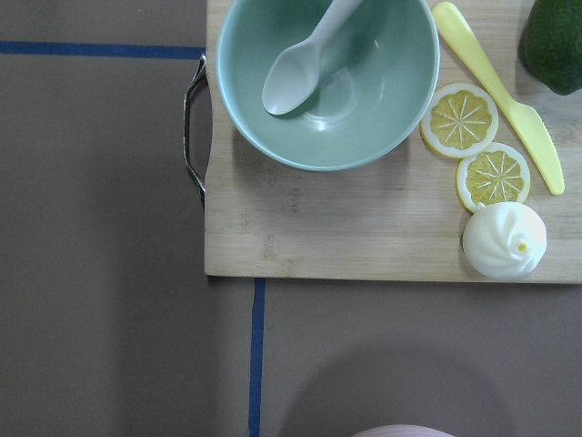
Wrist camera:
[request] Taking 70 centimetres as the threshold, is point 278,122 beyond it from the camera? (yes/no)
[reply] no
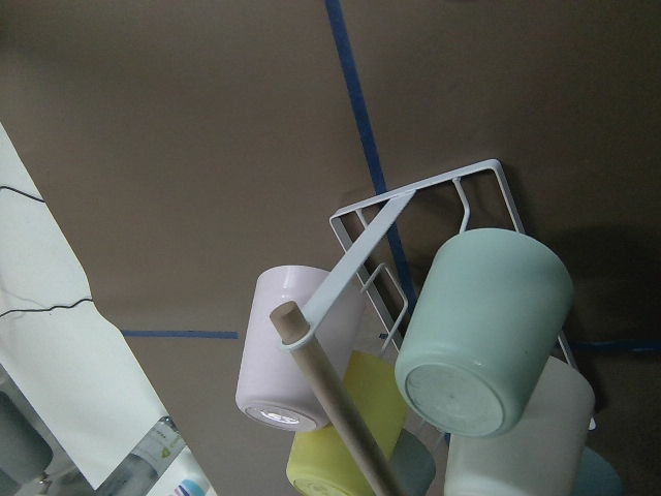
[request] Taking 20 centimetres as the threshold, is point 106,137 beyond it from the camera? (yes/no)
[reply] yes
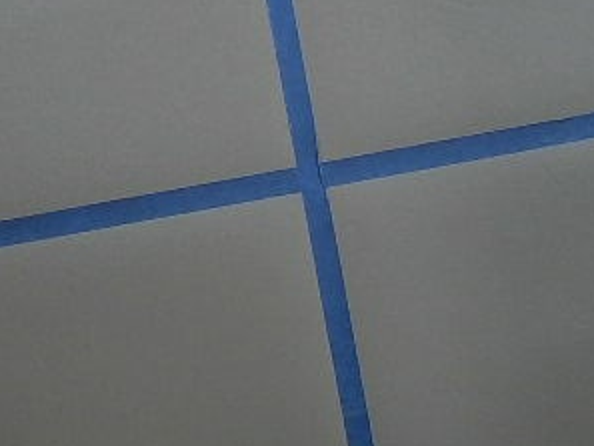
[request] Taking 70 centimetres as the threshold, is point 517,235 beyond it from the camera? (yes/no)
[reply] no
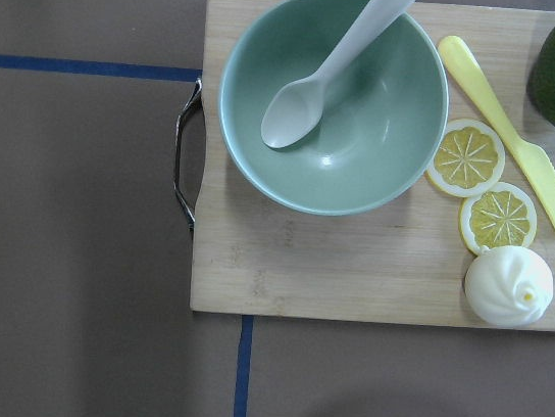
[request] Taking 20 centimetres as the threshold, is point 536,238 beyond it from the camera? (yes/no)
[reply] yes
